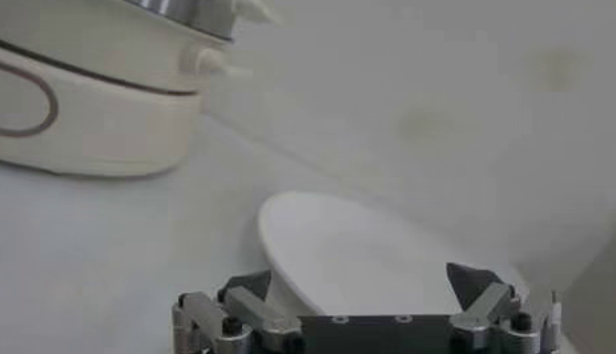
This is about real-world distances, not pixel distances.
Q1. Measure pixel (234,241) to pixel (431,116), straight line. Round it. Use a full sentence.
A1. The Euclidean distance from pixel (234,241) to pixel (431,116) measures 44 cm.

Q2. Checking: how far is pixel (141,256) from my camera right now? Round it. Use a full sentence.
A2. Pixel (141,256) has a depth from the camera of 31 cm.

Q3. I'd like the distance from the camera to pixel (234,241). Round it. Use a full sentence.
A3. Seen from the camera, pixel (234,241) lies at a depth of 39 cm.

Q4. how far between pixel (224,236) and pixel (141,256)
Round it. Use a full sentence.
A4. The Euclidean distance from pixel (224,236) to pixel (141,256) measures 9 cm.

Q5. how far away is pixel (108,87) from the camera in this shot
Round it. Use a full sentence.
A5. From the viewpoint of this photo, pixel (108,87) is 35 cm away.

Q6. Give the depth of pixel (606,167) relative to the camera. Round it. Use a full sentence.
A6. Seen from the camera, pixel (606,167) lies at a depth of 68 cm.

Q7. Which object, pixel (224,236) or pixel (535,5), has more distance to the camera? Use a full sentence.
A7. Depth comparison of pixel (224,236) and pixel (535,5): the farther is pixel (535,5).

Q8. Depth to pixel (431,116), please. Round it. Use a full sentence.
A8. Seen from the camera, pixel (431,116) lies at a depth of 71 cm.

